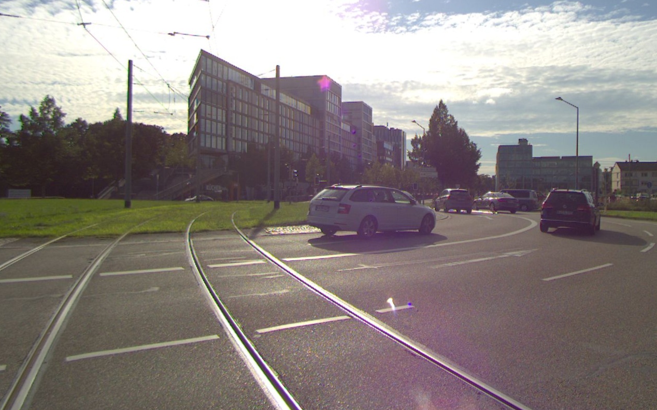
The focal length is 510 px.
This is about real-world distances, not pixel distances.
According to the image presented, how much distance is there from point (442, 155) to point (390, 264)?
2490 inches

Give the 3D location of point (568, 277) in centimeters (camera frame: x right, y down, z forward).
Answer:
(381, 110, 789)

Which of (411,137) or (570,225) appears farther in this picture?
(411,137)

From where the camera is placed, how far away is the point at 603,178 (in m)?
41.0

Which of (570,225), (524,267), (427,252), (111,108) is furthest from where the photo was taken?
(111,108)

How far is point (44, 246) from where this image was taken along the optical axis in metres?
11.2

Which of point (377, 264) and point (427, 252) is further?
point (427, 252)

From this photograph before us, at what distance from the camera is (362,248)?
1107cm

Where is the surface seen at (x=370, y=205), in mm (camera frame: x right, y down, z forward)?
(1197, 10, 14194)

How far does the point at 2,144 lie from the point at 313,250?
2652 inches

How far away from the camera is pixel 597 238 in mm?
13891

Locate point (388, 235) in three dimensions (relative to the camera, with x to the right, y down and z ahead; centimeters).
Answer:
(166, 79, 1385)

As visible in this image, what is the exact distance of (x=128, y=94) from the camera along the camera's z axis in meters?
31.3

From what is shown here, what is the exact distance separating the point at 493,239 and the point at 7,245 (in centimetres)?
1121

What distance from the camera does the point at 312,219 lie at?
13.4 m

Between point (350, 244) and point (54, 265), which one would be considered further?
point (350, 244)

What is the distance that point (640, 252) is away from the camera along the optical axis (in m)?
10.9

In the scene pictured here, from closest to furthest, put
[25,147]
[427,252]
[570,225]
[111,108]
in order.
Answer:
[427,252], [570,225], [25,147], [111,108]

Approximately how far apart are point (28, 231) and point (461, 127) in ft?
221

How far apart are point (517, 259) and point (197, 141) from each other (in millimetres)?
43145

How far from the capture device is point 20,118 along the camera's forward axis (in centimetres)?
6760

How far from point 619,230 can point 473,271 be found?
10796 millimetres

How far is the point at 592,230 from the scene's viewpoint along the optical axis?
53.8 ft
